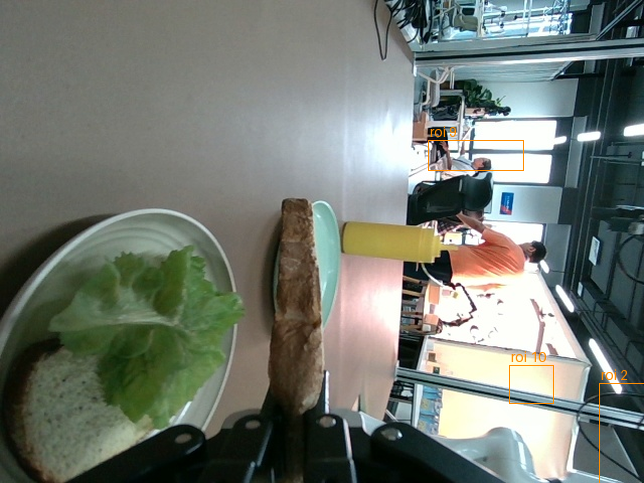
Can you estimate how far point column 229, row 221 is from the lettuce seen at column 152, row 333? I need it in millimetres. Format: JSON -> {"result_mm": 171}
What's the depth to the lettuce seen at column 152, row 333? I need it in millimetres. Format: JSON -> {"result_mm": 235}
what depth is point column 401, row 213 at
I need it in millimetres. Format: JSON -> {"result_mm": 1437}
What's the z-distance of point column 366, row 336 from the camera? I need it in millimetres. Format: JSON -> {"result_mm": 1050}
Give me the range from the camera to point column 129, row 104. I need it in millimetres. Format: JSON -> {"result_mm": 262}
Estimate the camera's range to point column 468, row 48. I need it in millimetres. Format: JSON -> {"result_mm": 1385}
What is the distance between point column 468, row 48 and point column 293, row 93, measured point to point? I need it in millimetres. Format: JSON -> {"result_mm": 1162}
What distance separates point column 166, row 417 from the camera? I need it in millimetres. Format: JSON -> {"result_mm": 251}
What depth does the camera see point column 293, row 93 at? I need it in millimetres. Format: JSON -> {"result_mm": 499}
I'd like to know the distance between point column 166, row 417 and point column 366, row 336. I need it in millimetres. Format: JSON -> {"result_mm": 838}
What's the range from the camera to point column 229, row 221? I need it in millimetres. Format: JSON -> {"result_mm": 387}
